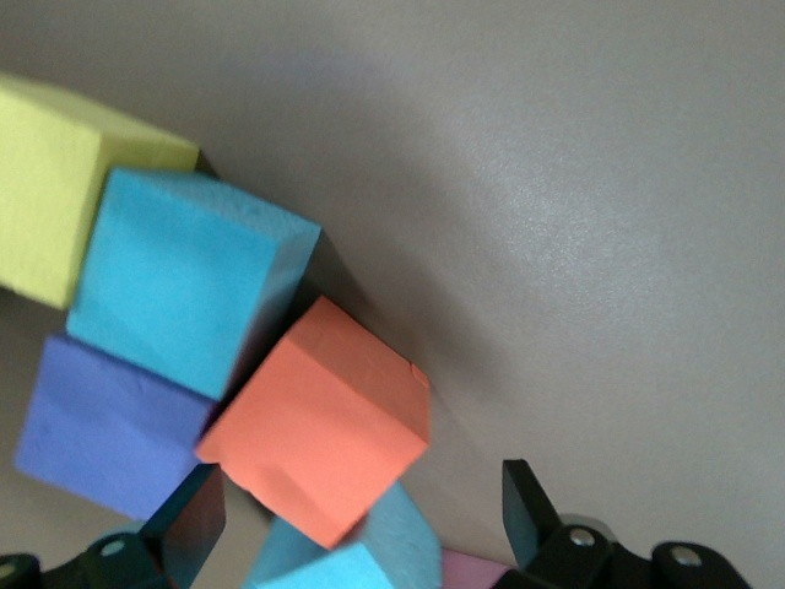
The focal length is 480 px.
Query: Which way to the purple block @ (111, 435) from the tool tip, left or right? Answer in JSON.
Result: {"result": "left"}
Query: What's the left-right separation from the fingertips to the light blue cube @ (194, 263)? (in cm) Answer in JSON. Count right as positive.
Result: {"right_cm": -5}
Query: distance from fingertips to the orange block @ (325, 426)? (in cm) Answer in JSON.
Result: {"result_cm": 2}
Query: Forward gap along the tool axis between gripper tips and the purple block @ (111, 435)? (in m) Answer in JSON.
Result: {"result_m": 0.01}
